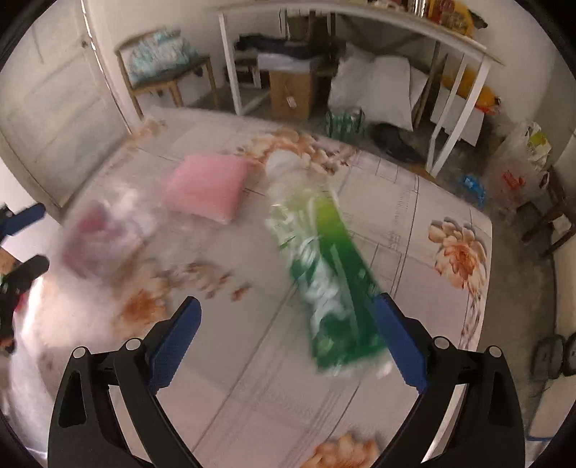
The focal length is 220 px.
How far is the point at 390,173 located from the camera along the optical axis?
26.2 cm

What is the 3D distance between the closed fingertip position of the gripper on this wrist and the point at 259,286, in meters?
0.07

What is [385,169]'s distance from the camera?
0.872 feet

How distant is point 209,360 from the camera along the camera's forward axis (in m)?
0.16

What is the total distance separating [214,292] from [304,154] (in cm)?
20.6

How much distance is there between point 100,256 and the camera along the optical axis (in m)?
0.21

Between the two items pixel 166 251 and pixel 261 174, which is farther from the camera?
pixel 261 174

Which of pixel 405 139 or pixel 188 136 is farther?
pixel 405 139

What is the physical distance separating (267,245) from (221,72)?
1812 millimetres

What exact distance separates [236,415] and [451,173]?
1353 millimetres

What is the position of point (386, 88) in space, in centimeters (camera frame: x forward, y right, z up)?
(93.4, 56.7, 83.5)

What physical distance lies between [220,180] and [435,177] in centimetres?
108.9

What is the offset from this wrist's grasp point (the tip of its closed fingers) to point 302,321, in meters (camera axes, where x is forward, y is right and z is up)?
(0.052, 0.014, -0.036)

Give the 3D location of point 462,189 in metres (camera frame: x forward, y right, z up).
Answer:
(0.884, 0.943, 0.256)

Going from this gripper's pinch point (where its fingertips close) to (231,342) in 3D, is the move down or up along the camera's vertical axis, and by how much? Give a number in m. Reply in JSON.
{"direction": "down", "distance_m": 0.054}

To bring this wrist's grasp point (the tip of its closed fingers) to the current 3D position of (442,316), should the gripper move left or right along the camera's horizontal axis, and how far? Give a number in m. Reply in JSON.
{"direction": "right", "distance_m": 0.157}

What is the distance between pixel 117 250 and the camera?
220 mm

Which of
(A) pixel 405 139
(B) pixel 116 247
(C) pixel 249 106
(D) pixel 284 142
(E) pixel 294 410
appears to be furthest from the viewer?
(C) pixel 249 106

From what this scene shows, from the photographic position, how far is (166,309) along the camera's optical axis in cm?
18.7

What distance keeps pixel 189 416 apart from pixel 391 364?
18.6cm

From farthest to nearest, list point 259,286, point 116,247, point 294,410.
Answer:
point 116,247 > point 259,286 > point 294,410

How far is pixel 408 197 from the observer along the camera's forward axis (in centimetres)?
24.3

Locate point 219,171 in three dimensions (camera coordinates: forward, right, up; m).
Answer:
(0.252, -0.080, 0.080)

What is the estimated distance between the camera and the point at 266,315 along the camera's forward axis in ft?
0.61

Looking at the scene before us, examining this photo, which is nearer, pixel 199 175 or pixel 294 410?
pixel 294 410

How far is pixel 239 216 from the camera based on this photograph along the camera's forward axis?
23.8 cm

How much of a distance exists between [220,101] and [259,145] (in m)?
1.40
